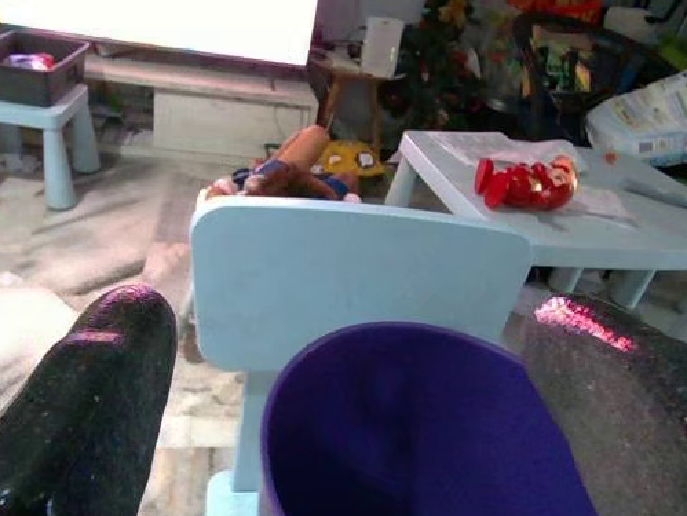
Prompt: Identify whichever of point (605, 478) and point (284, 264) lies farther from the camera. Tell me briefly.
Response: Point (284, 264) is the farther one.

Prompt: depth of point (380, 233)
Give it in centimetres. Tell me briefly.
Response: Close to 57.2 centimetres.

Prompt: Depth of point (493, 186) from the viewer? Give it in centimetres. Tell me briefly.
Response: That's 105.2 centimetres.

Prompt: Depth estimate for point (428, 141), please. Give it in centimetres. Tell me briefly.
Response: Estimated at 131.1 centimetres.

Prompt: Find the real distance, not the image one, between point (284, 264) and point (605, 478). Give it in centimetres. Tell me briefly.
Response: Somewhere around 49.1 centimetres.

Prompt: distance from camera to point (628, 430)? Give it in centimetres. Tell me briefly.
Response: That's 7.6 centimetres.

